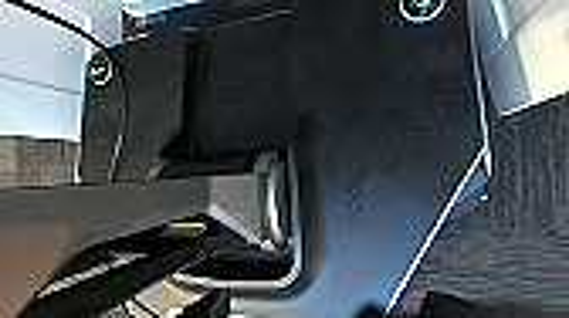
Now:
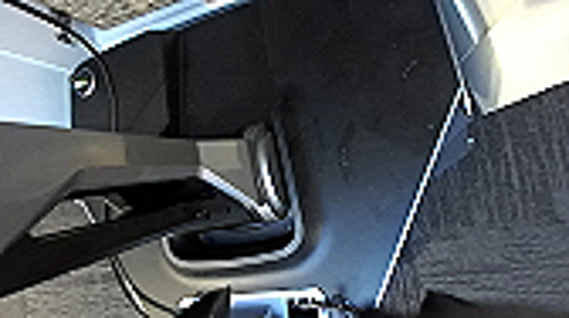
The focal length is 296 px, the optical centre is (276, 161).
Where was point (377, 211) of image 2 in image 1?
[379, 258]
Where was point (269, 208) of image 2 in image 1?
[270, 241]
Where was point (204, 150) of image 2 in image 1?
[215, 185]
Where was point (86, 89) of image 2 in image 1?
[102, 77]
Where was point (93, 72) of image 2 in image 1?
[110, 60]
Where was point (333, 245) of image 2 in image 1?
[329, 283]
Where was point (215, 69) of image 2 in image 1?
[235, 79]
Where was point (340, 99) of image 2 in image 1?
[358, 137]
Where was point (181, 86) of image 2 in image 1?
[198, 90]
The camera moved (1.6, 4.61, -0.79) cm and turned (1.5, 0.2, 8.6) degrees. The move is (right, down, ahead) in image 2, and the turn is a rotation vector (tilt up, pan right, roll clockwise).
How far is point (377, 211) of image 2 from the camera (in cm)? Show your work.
Same point in image 1: (379, 258)
Lens distortion: small
Corrected for the turn = (379, 258) rotated by (-1.5, -0.2, -8.6) degrees = (393, 250)
Parallax in y = 250 - 211 = 39 px
Pixels from centre = 250 - 161 = 89 px
Depth = (focal length × move down - pixels from centre × move ahead) / parallax = (296 × 4.61 - 89 × (-0.79)) / 39 = (1364.56 - (-70.31)) / 39 = 1434.87 / 39 = 36.8 cm
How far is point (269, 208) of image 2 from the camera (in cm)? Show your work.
Same point in image 1: (270, 241)
Lens distortion: small
Corrected for the turn = (270, 241) rotated by (-1.5, -0.2, -8.6) degrees = (282, 249)
Parallax in y = 249 - 208 = 41 px
Pixels from centre = 249 - 161 = 88 px
Depth = (focal length × move down - pixels from centre × move ahead) / parallax = (296 × 4.61 - 88 × (-0.79)) / 41 = (1364.56 - (-69.52)) / 41 = 1434.08 / 41 = 35.0 cm
